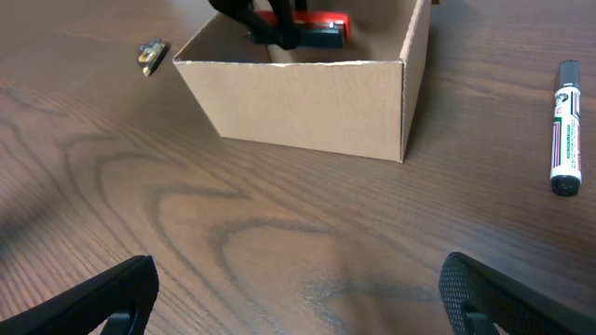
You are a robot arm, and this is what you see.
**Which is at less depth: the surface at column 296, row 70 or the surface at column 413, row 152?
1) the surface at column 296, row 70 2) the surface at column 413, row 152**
1)

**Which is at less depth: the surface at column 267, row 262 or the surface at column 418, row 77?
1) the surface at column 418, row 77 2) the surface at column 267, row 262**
2)

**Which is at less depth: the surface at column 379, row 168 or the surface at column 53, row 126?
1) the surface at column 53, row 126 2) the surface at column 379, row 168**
2)

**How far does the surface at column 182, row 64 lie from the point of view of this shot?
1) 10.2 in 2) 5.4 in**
1)

